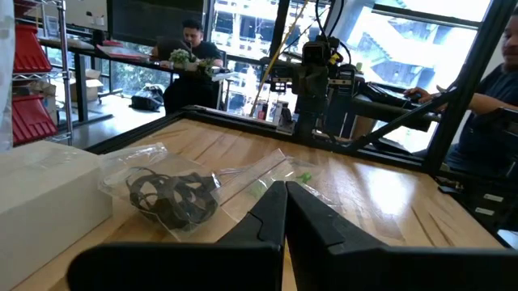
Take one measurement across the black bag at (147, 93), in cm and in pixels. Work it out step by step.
Real span ≈ 38.1 cm
Endpoints: (146, 110), (148, 84)
Span in the image = √((148 − 146)² + (110 − 84)²) = 26 px
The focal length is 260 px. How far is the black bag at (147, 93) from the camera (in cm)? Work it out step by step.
Distance from the camera = focal length × real span ÷ span in the image = 260 × 38.1 ÷ 26 = 381.0 cm
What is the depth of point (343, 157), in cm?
73.6
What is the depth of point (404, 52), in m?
2.665
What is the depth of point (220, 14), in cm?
277.2
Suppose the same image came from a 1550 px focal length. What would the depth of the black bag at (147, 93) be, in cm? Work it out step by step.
Distance from the camera = focal length × real span ÷ span in the image = 1550 × 38.1 ÷ 26 = 2271.3 cm
